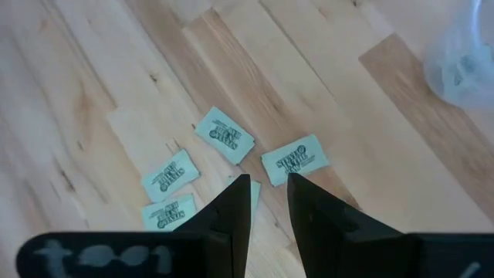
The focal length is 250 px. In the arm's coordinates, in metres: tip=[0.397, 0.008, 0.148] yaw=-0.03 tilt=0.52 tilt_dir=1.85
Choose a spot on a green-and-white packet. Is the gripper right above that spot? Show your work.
Green-and-white packet: pixel (220, 131)
Going straight down, the gripper lands at: (285, 180)
Error right in the picture ≈ -0.068 m
Error up in the picture ≈ 0.052 m
Picture right, in the arm's axes = (cos(yaw), sin(yaw)) = (cos(-0.03), sin(-0.03)) = (1.000, -0.030)
Picture up, in the arm's axes = (-sin(yaw), cos(yaw)) = (0.030, 1.000)
Move = error right × picture right + error up × picture up = -0.068 × (1.000, -0.030) + 0.052 × (0.030, 1.000) = (-0.066, 0.054) m
Target = tip + move = (0.397, 0.008) + (-0.066, 0.054) = (0.331, 0.062) m
Distance to move = √((-0.066)² + 0.054²) = 0.085 m
Lined up (within 0.02 m)? 0.085 ≥ 0.02, so no
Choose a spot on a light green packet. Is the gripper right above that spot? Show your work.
Light green packet: pixel (299, 157)
Going straight down, the gripper lands at: (285, 180)
Error right in the picture ≈ 0.014 m
Error up in the picture ≈ 0.023 m
Picture right, in the arm's axes = (cos(yaw), sin(yaw)) = (cos(-0.03), sin(-0.03)) = (1.000, -0.030)
Picture up, in the arm's axes = (-sin(yaw), cos(yaw)) = (0.030, 1.000)
Move = error right × picture right + error up × picture up = 0.014 × (1.000, -0.030) + 0.023 × (0.030, 1.000) = (0.015, 0.023) m
Target = tip + move = (0.397, 0.008) + (0.015, 0.023) = (0.412, 0.031) m
Distance to move = √(0.015² + 0.023²) = 0.027 m
Lined up (within 0.02 m)? 0.027 ≥ 0.02, so no
